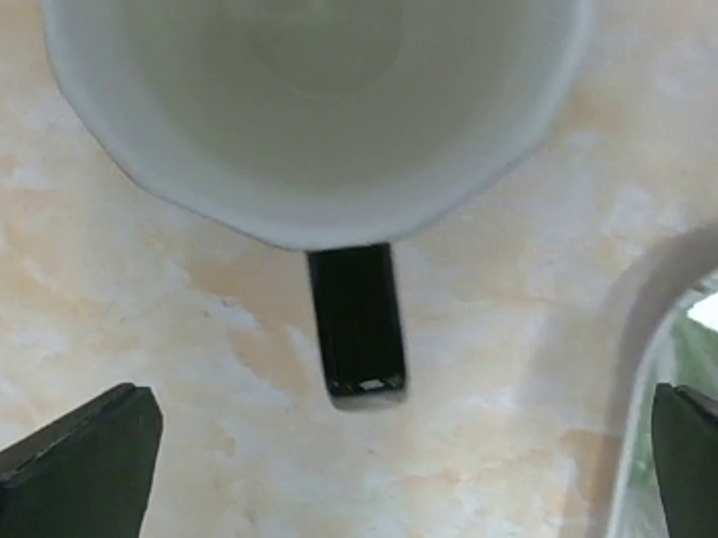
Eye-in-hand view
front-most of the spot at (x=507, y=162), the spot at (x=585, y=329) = the spot at (x=507, y=162)
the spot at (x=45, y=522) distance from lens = 4.1 inches
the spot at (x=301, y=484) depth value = 10.5 inches
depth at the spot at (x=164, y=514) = 10.5 inches
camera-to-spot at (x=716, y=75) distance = 9.6 inches
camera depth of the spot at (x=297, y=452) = 10.4 inches
